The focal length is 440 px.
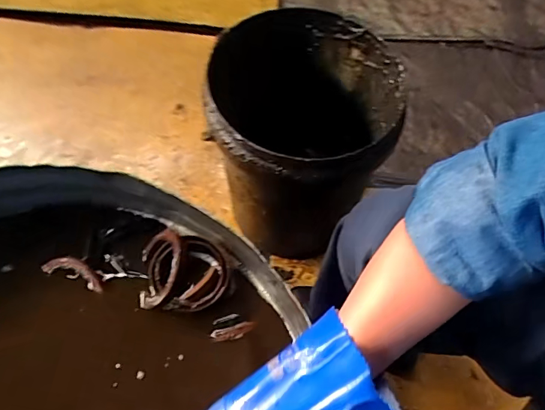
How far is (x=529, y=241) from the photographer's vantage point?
10.80 inches

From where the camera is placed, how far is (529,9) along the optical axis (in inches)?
43.87

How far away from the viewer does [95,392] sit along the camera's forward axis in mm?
448

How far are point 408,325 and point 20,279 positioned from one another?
43.2 centimetres

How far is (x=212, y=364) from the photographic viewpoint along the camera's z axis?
460 mm

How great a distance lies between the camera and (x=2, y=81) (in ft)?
3.39

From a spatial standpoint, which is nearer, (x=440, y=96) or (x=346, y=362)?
(x=346, y=362)

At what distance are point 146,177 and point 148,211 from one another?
1.272ft

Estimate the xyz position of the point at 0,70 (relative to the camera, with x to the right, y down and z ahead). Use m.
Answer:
(-0.586, -0.284, 1.044)

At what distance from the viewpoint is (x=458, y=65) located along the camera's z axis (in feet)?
3.21

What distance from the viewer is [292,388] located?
30.4 centimetres

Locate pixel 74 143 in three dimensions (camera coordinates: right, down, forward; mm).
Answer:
(-404, -120, 958)

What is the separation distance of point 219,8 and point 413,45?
0.45 metres

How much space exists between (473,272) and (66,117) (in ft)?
2.98

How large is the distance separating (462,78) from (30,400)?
97.4 cm

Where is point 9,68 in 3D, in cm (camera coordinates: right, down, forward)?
(-56.5, -28.7, 104.0)

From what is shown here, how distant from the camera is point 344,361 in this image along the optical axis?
0.29 meters

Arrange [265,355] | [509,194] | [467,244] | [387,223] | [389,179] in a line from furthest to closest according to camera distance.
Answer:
[389,179] > [265,355] > [387,223] > [467,244] > [509,194]

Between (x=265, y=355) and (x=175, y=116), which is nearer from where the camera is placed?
(x=265, y=355)

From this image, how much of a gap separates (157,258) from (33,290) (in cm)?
14.4

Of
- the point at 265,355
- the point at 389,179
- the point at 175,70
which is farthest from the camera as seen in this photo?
the point at 175,70

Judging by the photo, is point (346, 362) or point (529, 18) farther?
point (529, 18)

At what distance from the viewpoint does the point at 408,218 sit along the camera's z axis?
337mm
